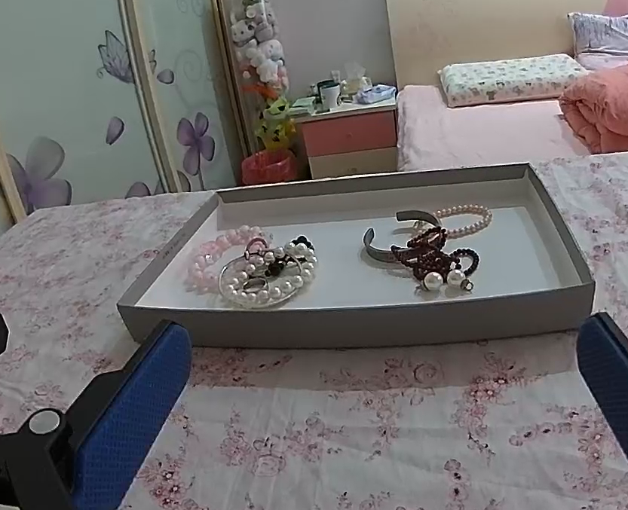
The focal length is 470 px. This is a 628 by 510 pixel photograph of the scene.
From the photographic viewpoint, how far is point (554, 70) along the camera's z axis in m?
1.713

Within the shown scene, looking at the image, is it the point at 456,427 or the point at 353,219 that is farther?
the point at 353,219

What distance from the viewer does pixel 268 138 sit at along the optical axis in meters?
2.314

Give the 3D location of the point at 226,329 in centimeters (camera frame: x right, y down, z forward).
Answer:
(-5.9, 5.1, 30.8)

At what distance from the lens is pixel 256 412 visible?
264mm

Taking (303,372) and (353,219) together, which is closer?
(303,372)

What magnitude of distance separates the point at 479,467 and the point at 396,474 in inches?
1.57

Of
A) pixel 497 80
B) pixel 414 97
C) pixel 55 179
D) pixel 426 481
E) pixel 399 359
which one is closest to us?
pixel 426 481

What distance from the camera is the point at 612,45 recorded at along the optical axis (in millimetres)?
1737

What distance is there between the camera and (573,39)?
1.874 meters

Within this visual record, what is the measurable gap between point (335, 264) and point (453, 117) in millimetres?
1488

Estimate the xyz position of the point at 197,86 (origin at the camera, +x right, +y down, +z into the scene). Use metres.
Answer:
(-0.563, -0.766, 2.034)

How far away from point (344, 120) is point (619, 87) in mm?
1267

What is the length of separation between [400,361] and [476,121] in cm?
152.4

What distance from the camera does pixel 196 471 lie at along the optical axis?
23.1cm

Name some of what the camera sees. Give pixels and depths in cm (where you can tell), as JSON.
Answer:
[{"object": "grey shallow tray", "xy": [356, 324], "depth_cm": 28.0}, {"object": "pink bead bracelet", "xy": [215, 252]}, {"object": "silver ring", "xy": [266, 282]}, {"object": "thin pearl bracelet", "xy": [466, 215]}, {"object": "silver cuff", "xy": [378, 252], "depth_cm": 37.4}]

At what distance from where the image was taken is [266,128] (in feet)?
7.473

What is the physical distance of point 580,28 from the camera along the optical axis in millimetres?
1783
